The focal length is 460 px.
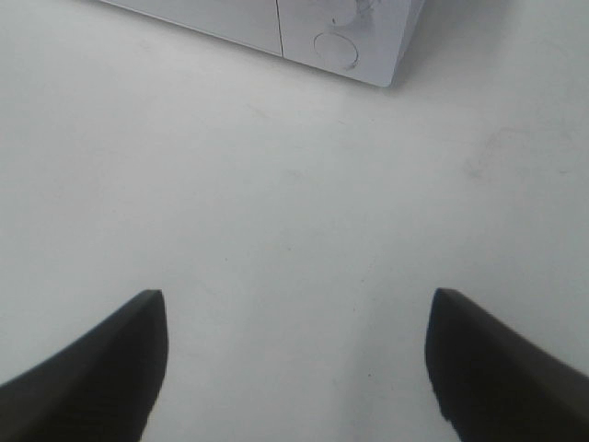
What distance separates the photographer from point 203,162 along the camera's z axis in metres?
0.383

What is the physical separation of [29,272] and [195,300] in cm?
13.3

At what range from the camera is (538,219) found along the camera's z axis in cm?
35.0

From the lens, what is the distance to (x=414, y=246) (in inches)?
13.70

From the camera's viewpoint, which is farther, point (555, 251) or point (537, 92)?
point (537, 92)

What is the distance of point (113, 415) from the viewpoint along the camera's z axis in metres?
0.092

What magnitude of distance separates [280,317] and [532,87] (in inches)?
11.13

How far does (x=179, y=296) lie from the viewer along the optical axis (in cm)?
34.5

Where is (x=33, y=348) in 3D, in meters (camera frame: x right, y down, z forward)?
(-0.190, 0.105, 0.338)

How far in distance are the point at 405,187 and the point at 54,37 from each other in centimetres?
35.3

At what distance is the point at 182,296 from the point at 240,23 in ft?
0.717

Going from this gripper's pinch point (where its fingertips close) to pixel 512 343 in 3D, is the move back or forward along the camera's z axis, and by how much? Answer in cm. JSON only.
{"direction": "back", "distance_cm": 2.7}

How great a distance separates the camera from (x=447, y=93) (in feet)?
1.292

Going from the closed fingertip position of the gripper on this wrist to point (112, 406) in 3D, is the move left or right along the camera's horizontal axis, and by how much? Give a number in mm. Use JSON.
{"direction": "left", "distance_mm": 36}

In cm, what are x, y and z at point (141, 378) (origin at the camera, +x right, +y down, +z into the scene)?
(-3.5, 4.0, 10.6)

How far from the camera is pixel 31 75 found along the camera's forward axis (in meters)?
0.423

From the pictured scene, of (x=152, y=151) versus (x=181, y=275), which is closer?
(x=181, y=275)

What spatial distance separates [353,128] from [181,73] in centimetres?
16.3

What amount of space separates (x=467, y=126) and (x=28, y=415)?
37.6cm

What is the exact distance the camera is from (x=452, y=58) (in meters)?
0.406

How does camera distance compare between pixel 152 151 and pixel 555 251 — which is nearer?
pixel 555 251

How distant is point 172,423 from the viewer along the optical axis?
314 millimetres

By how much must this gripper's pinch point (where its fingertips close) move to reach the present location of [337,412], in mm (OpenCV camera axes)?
(28, 108, 190)

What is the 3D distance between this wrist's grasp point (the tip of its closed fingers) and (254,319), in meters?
0.223

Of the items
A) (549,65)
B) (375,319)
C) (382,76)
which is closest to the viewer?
(375,319)

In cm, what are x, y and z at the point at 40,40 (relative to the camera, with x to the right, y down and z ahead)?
(-23.9, -15.3, 43.7)

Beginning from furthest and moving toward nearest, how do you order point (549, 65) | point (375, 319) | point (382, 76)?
point (549, 65)
point (382, 76)
point (375, 319)
